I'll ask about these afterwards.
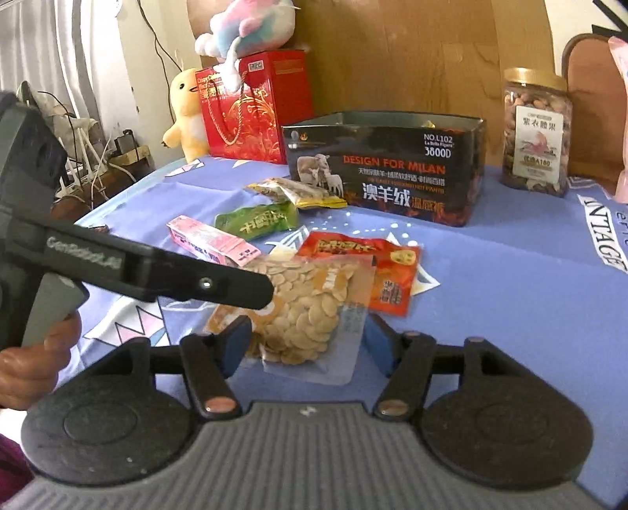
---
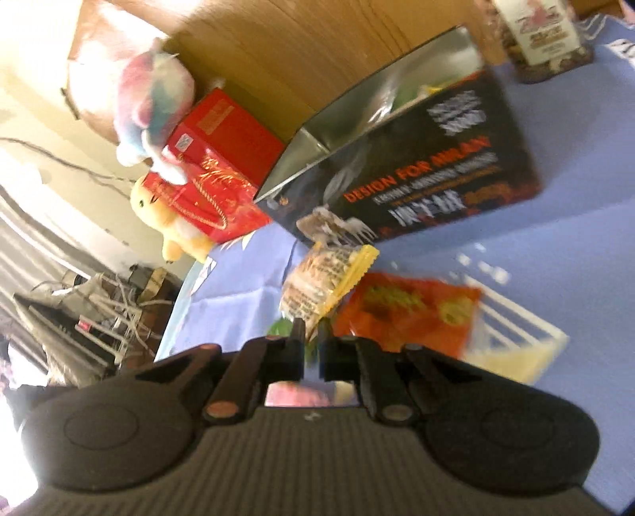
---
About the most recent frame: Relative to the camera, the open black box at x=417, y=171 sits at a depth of 0.155 m.
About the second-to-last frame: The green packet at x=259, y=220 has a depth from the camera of 0.272 m.
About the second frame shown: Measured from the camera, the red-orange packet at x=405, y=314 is 0.160 m away.
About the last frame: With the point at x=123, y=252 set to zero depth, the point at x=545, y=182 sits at -0.584 m.
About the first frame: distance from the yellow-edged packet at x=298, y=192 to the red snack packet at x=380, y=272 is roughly 0.118 m
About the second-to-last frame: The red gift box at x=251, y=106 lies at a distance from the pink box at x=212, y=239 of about 0.309 m.
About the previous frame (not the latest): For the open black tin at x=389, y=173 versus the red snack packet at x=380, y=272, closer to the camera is the red snack packet.
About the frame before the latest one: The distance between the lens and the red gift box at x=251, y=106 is 0.440 m.
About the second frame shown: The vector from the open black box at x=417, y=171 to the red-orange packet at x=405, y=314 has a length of 0.081 m.
